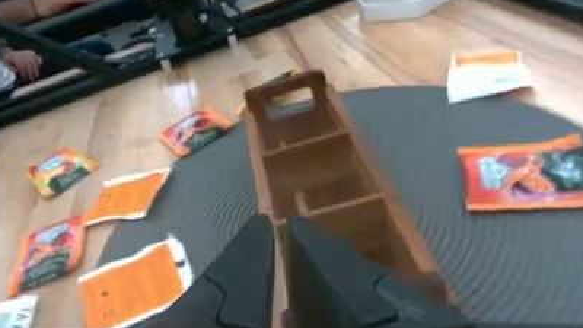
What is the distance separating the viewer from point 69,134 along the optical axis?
58.9 cm

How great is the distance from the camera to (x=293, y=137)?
0.383 metres

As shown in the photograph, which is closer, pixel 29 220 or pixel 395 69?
pixel 29 220

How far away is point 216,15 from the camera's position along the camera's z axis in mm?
716

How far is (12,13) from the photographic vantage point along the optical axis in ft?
3.475

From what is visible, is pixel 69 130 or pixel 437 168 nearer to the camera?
pixel 437 168

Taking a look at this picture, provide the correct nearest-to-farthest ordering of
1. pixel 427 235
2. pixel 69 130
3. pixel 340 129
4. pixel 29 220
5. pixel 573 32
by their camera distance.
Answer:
pixel 427 235 → pixel 340 129 → pixel 29 220 → pixel 573 32 → pixel 69 130

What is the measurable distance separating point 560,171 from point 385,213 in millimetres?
132

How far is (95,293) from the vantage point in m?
0.324

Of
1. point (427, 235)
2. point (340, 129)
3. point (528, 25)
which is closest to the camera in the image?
point (427, 235)

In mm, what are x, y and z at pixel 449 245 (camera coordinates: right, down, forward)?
(94, 49, 298)

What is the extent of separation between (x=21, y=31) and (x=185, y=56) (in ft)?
0.776

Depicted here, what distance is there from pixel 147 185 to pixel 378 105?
0.228 m

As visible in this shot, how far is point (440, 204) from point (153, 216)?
0.227 meters

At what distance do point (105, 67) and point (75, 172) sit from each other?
0.247m

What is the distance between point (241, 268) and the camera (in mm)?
76

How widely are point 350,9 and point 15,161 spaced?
0.508 m

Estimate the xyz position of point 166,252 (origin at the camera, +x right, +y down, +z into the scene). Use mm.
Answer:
(-93, 66, 344)

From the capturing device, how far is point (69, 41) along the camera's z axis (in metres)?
0.973

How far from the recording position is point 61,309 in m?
0.329

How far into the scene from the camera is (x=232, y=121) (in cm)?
49.5

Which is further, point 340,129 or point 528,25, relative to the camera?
point 528,25

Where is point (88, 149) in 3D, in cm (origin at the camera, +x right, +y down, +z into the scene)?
(-24.3, -1.7, 54.1)
